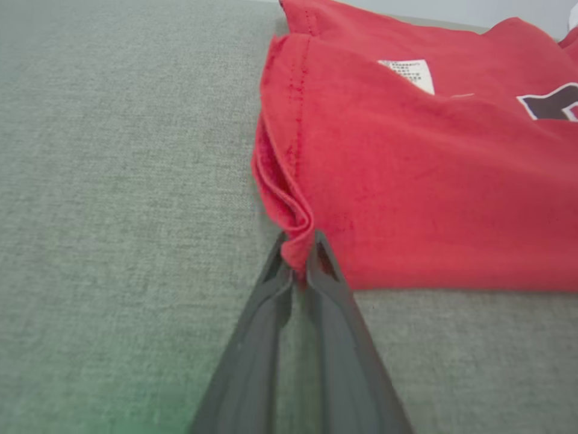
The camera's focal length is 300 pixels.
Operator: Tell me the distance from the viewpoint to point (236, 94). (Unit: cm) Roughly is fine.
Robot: 15 centimeters
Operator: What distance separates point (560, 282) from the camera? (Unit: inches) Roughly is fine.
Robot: 4 inches
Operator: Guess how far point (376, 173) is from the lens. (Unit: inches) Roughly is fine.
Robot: 5 inches
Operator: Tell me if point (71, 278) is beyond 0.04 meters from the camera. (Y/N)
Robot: Y
